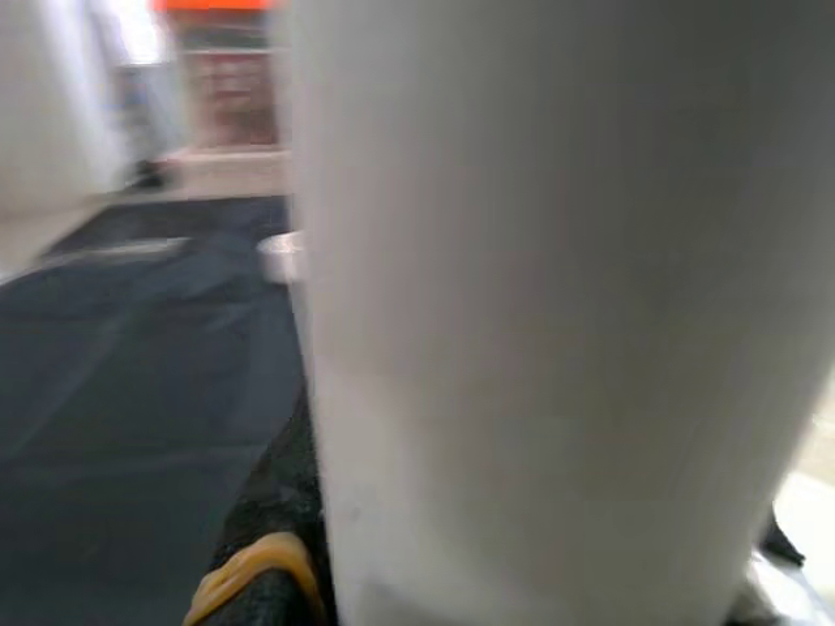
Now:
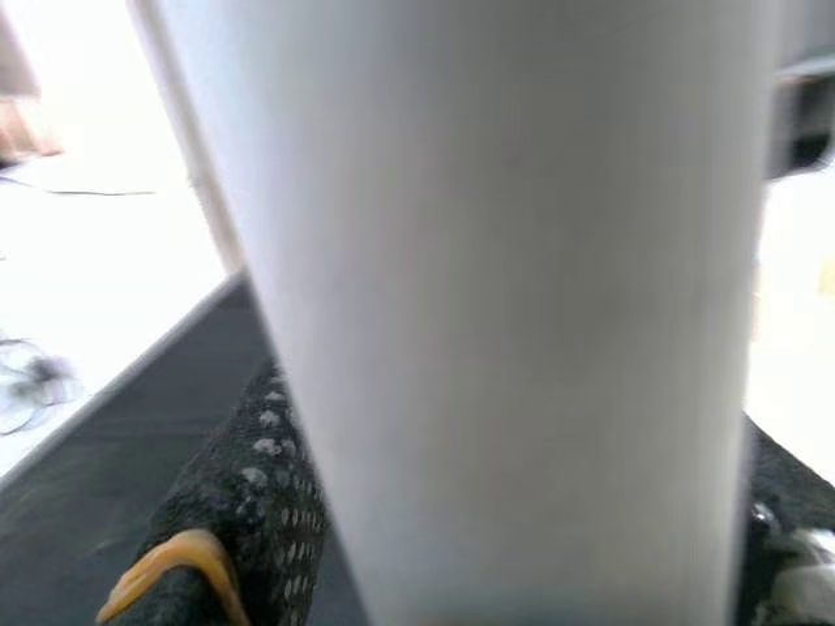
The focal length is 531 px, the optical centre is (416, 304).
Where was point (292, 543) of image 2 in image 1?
on the gripper
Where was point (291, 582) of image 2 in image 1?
on the gripper
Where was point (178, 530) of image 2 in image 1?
on the gripper
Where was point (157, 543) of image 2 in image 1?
on the gripper
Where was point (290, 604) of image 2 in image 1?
on the gripper
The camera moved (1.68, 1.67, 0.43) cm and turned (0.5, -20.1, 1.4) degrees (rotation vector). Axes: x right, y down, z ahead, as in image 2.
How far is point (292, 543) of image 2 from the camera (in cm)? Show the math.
In image 1: it moves with the camera, so can't triangulate
Estimated depth ≈ 6.2 cm
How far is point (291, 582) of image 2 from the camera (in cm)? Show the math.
In image 1: it moves with the camera, so can't triangulate
Estimated depth ≈ 6.2 cm
